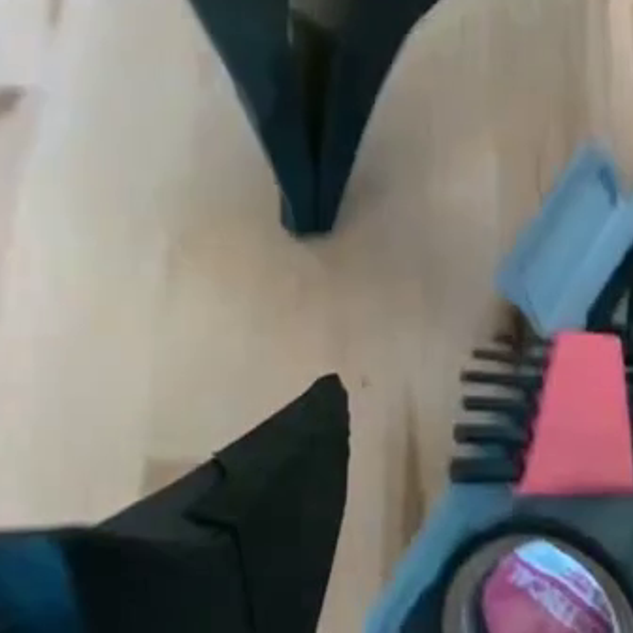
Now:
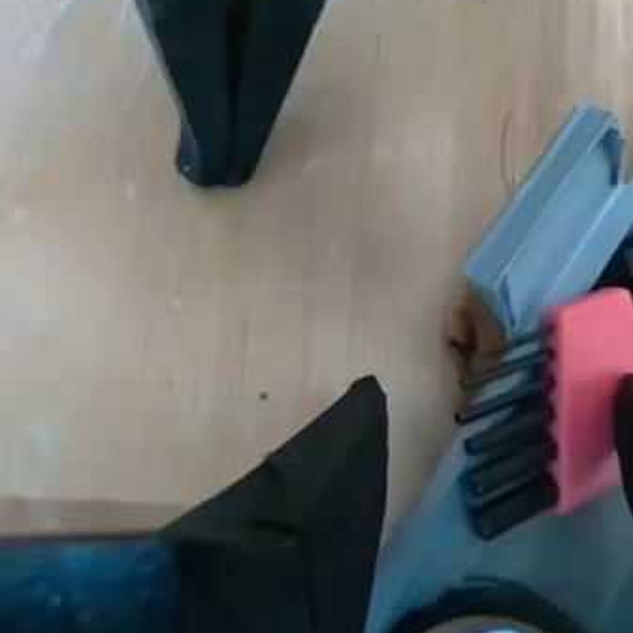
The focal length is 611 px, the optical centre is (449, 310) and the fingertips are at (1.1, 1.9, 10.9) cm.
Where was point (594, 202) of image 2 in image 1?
[597, 224]
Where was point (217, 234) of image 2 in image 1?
[317, 268]
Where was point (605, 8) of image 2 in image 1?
[617, 47]
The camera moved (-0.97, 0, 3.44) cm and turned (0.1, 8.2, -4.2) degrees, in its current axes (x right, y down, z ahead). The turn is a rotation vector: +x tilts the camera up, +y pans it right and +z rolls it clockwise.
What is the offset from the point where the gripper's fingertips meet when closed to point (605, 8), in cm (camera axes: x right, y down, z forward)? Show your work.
Same point in image 1: (617, 47)
Lens distortion: small
Without the rotation = (617, 47) rotated by (-0.1, -8.2, 4.2) degrees = (544, 66)
Disparity in x = 544 − 605 = -61 px
Pixels from centre = 544 − 449 = 95 px
Depth = (focal length × move right − pixels from centre × move ahead) ÷ disparity = (611 × (-0.97) − 95 × 3.44) ÷ (-61) = (-592.67 − 326.8) ÷ (-61) = -919.47 ÷ (-61) = 15.1 cm
Right of the camera = (x − centre x) × depth ÷ focal length = (605 − 449) × 15.1 ÷ 611 = 3.9 cm
Down from the camera = (y − centre y) × depth ÷ focal length = (8 − 310) × 15.1 ÷ 611 = -7.5 cm
From the fingertips = (right, down, depth) − fingertips = (3.9, -7.5, 15.1) − (1.1, 1.9, 10.9) = (2.8, -9.4, 4.2) cm
Would closing now pinch that exact spot? no
